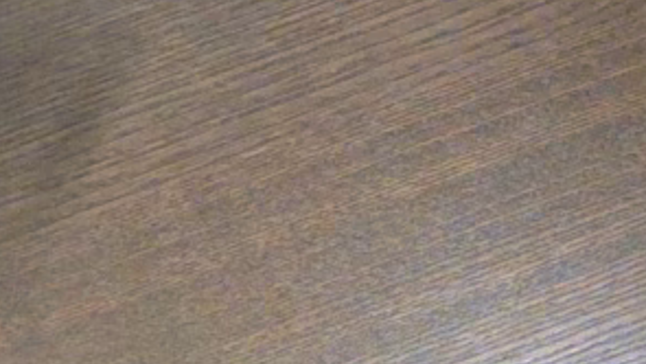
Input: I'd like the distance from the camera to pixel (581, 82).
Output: Roughly 10.8 in.
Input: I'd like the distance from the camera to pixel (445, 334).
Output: Roughly 10.1 in.
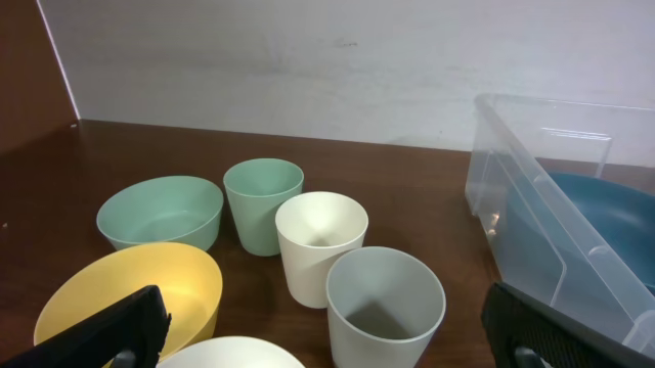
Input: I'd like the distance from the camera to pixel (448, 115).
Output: Roughly 22.9 in.
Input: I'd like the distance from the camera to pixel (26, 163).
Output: Roughly 19.9 in.
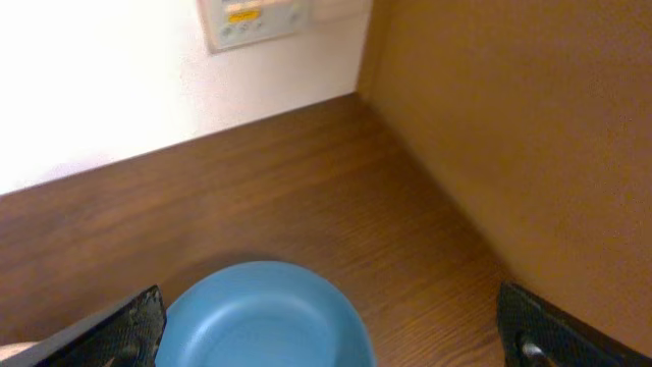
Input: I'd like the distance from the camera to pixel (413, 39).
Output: Roughly 17.1 in.
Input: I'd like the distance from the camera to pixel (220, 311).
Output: Roughly 13.0 in.
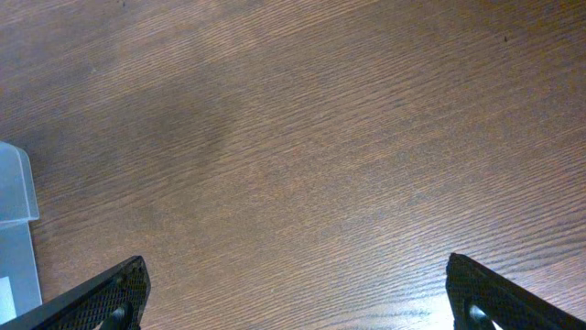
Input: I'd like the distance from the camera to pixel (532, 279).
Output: Roughly 9.5 in.
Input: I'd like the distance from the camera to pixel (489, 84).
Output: Roughly 10.5 in.
